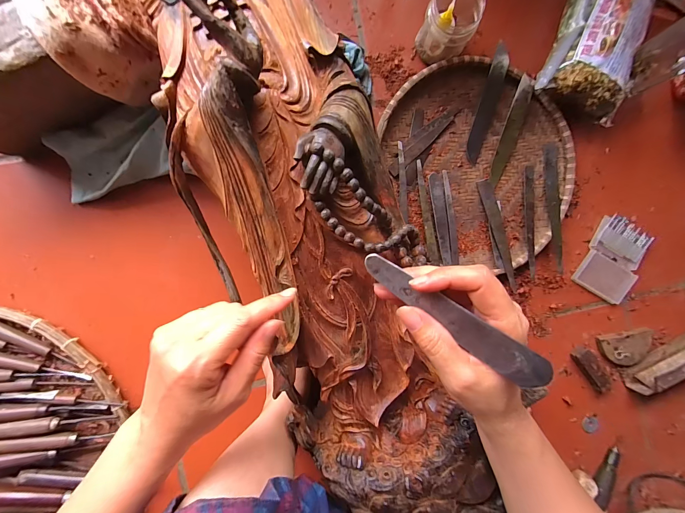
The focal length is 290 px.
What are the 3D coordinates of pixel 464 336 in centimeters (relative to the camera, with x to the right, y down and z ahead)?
(8.0, 5.3, 19.0)

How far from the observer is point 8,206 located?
0.422 meters

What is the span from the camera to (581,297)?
1.695 feet

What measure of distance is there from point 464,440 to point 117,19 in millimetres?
530

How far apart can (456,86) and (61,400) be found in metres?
0.768

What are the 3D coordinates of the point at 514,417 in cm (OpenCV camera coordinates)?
(12.2, 11.5, 20.7)

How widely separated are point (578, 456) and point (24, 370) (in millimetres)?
907

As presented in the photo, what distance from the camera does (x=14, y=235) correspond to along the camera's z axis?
423mm

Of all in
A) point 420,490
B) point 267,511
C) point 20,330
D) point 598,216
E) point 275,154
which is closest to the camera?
point 267,511

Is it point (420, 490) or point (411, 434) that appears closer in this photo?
point (420, 490)

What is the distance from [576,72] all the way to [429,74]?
0.219 m

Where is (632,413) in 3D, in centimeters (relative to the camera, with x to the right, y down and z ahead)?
(52.9, 28.7, 52.9)

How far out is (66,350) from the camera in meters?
0.417

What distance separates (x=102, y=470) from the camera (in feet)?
0.672

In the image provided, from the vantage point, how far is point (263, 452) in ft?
0.922

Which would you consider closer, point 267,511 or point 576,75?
point 267,511

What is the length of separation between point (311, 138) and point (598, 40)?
1.712ft

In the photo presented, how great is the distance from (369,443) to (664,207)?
2.176 ft

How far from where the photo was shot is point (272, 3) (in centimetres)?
23.8

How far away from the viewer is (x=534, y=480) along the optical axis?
0.223 metres

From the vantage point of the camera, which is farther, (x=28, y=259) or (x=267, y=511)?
(x=28, y=259)

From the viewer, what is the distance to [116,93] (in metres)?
0.347

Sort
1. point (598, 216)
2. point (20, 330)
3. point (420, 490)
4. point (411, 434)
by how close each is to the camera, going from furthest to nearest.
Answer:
point (598, 216) → point (20, 330) → point (411, 434) → point (420, 490)
